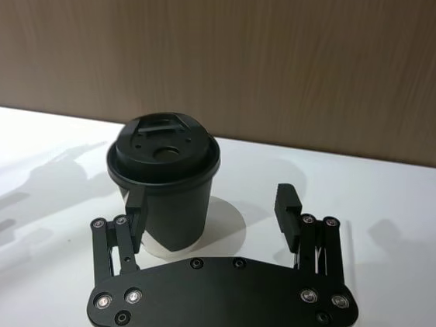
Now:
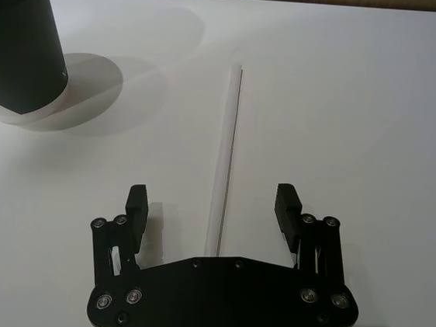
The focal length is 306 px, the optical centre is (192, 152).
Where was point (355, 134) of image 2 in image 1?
out of view
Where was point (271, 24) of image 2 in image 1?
[366, 181]
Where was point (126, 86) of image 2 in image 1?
[249, 231]
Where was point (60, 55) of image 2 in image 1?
[206, 206]
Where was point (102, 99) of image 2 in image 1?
[230, 241]
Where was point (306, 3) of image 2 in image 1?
[395, 162]
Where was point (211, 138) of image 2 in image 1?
hidden
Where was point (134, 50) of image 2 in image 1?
[250, 197]
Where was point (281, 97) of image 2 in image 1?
[391, 257]
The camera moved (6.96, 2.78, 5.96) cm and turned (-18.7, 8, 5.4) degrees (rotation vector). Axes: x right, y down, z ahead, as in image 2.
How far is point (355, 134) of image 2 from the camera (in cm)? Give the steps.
In image 1: out of view, so can't triangulate
Depth ≈ 22.2 cm
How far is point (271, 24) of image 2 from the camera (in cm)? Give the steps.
In image 1: (366, 181)
Lens distortion: small
With the camera's turn undone = (366, 181) rotated by (18.7, -8, -5.4) degrees = (315, 67)
Parallax in x = 315 - 271 = 44 px
Pixels from centre = 315 - 192 = 123 px
Depth = (focal length · move right - pixels from centre · move ahead) / parallax = (306 · 6.96 - 123 · 5.96) / 44 = (2129.76 - 733.08) / 44 = 1396.68 / 44 = 31.7 cm
